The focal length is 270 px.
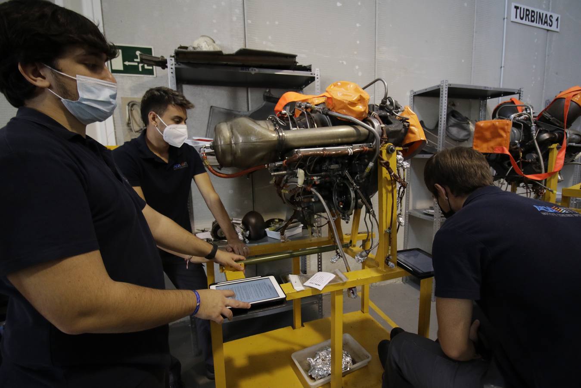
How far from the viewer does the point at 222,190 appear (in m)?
2.28

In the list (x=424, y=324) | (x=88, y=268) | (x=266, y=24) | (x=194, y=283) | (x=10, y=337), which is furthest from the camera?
(x=266, y=24)

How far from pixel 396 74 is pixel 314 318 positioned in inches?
94.3

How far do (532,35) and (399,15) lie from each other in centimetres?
171

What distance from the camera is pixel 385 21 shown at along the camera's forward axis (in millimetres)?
2488

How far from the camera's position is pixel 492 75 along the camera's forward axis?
2916mm

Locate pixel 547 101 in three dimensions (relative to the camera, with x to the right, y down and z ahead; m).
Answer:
(2.98, -1.07, 3.13)

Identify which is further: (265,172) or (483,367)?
(265,172)

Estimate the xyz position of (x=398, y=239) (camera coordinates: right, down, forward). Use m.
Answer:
(1.17, 0.49, 2.93)

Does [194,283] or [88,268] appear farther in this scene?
[194,283]

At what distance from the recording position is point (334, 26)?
7.66 ft

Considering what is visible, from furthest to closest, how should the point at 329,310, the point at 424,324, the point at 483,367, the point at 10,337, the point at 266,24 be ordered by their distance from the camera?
the point at 329,310 > the point at 266,24 > the point at 424,324 > the point at 483,367 > the point at 10,337

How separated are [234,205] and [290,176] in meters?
1.19

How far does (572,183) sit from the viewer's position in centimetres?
344

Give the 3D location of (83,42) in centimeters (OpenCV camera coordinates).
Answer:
(-52, -38, 67)

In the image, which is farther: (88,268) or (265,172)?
(265,172)

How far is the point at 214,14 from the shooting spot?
2.04 m

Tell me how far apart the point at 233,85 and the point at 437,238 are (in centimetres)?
186

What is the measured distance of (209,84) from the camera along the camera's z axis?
213cm

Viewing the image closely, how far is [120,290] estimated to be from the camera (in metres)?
0.62

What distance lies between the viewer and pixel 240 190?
2.31m

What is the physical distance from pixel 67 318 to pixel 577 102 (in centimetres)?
321

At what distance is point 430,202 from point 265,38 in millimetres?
2316
